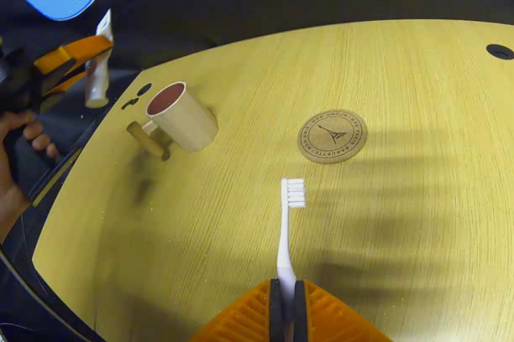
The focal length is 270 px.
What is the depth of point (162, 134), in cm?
49.4
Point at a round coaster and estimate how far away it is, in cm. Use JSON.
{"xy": [333, 134], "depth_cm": 35.0}
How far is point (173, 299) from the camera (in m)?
0.293
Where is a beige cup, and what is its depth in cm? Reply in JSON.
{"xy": [176, 113], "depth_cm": 36.6}
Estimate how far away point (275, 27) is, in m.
0.531
